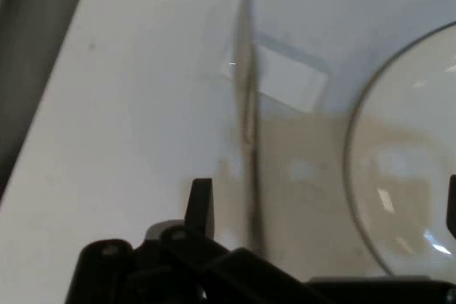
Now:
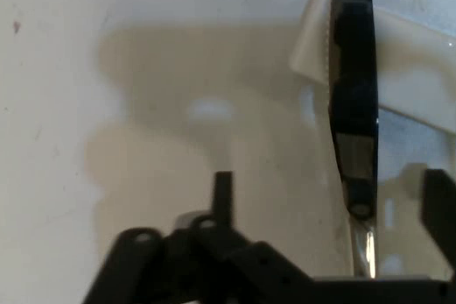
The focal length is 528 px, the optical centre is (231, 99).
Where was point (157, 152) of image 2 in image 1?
[148, 116]
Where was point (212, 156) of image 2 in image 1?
[176, 120]
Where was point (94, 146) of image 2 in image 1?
[116, 111]
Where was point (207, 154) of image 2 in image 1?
[173, 118]
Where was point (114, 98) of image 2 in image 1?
[129, 85]
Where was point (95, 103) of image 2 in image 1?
[119, 87]
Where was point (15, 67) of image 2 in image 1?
[81, 66]
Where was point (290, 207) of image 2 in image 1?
[214, 150]
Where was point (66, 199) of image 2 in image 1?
[99, 139]
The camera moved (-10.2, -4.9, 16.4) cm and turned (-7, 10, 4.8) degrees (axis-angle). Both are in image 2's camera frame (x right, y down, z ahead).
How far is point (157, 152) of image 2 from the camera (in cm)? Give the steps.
Match in image 1: (148, 116)
Lens distortion: small
Corrected for the turn = (148, 116) rotated by (7, -10, -4.8) degrees = (49, 62)
Parallax in x = 49 - 157 = -108 px
Pixels from centre = 49 - 231 = -182 px
Depth = (focal length × move right - pixels from centre × move ahead) / parallax = (528 × (-10.2) - (-182) × 16.4) / (-108) = (-5385.6 - (-2984.8)) / (-108) = -2400.8 / (-108) = 22.2 cm
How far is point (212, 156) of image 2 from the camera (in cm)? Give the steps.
Match in image 1: (176, 120)
Lens distortion: small
Corrected for the turn = (176, 120) rotated by (7, -10, -4.8) degrees = (79, 64)
Parallax in x = 79 - 212 = -133 px
Pixels from centre = 79 - 231 = -152 px
Depth = (focal length × move right - pixels from centre × move ahead) / parallax = (528 × (-10.2) - (-152) × 16.4) / (-133) = (-5385.6 - (-2492.8)) / (-133) = -2892.8 / (-133) = 21.8 cm
